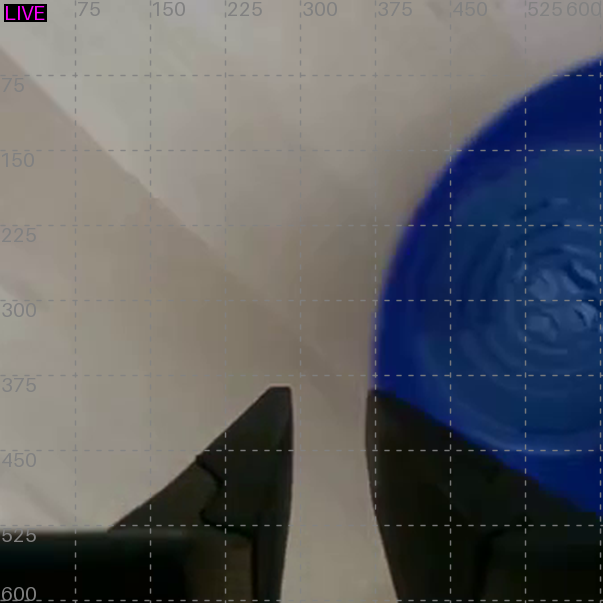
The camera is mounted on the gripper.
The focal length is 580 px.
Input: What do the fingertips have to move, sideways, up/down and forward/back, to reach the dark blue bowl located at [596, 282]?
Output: Move 7.7 cm to the right, 0.9 cm up and 5.7 cm forward.
